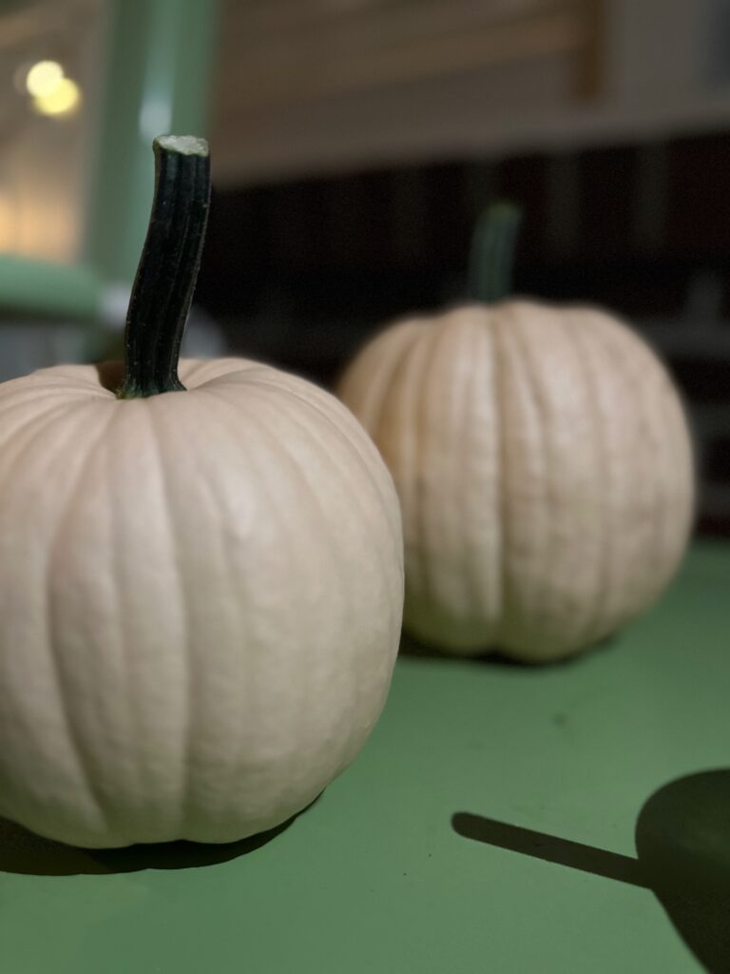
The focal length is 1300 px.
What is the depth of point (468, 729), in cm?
32.6
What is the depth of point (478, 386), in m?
0.345
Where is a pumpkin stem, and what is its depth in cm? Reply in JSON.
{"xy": [167, 268], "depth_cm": 26.8}
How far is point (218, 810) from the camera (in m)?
0.260
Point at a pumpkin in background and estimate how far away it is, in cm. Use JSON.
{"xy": [526, 465], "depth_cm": 33.9}
